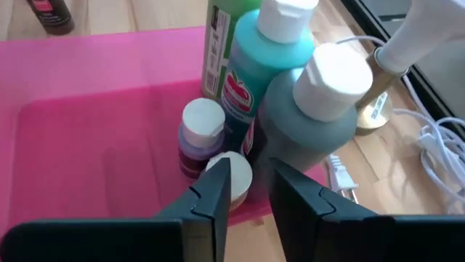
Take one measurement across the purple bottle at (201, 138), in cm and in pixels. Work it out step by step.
Real size ≈ 3.2 cm
Opposite edges: (178, 137), (223, 139)
Size in pixels = √((223 - 178)² + (139 - 137)²) = 45 px
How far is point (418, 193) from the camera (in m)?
0.261
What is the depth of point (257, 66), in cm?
13.4
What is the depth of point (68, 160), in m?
0.219
